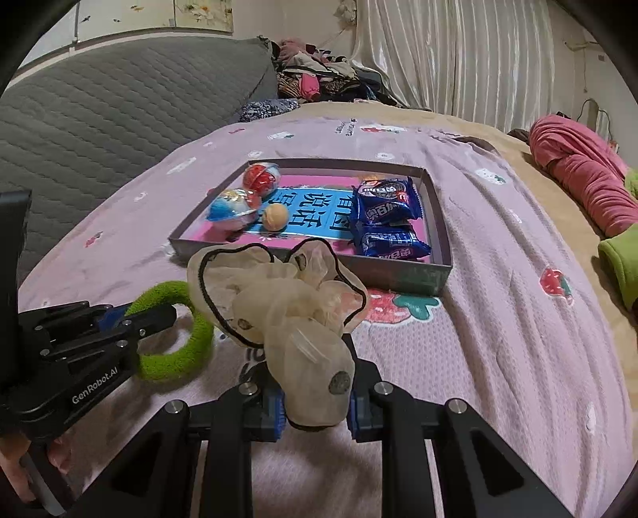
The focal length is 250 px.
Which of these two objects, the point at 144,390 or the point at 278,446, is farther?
the point at 144,390

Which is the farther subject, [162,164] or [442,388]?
[162,164]

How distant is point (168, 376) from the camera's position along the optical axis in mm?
125

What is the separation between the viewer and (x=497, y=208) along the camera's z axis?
0.956ft

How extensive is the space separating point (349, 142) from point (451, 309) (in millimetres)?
442

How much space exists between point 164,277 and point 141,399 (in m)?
0.147

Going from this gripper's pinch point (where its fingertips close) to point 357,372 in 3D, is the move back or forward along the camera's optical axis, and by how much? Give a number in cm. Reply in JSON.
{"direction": "back", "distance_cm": 4.2}

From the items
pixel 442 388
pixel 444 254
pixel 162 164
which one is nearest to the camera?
pixel 442 388

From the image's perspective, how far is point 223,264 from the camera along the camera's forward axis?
0.112 metres

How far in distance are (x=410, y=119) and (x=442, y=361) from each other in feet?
3.457

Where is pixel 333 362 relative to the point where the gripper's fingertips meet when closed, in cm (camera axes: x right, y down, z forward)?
(0.4, -0.8, -5.0)

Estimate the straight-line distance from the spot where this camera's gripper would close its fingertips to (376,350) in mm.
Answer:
58

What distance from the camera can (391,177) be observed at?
34.8 cm

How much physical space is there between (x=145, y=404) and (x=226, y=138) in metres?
0.735

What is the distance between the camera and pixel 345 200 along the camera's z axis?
321mm

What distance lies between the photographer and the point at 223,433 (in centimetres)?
5.4

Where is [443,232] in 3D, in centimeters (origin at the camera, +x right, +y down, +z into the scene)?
(13.0, -4.7, 22.5)

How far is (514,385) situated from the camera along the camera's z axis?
122 mm

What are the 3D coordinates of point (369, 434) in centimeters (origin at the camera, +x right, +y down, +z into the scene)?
(1.6, 4.8, 6.4)

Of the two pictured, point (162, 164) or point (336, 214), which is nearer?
point (336, 214)

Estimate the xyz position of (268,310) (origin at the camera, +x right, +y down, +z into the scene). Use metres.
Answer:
(-0.018, 0.012, 0.092)

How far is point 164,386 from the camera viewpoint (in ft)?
0.486

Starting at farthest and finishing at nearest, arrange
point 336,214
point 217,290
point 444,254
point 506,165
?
point 506,165 → point 336,214 → point 444,254 → point 217,290

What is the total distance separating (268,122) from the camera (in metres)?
0.725

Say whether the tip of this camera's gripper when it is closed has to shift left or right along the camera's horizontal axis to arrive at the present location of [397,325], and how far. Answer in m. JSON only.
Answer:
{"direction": "right", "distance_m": 0.062}

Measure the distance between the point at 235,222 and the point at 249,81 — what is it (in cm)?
130.0

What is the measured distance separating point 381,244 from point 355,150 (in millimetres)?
319
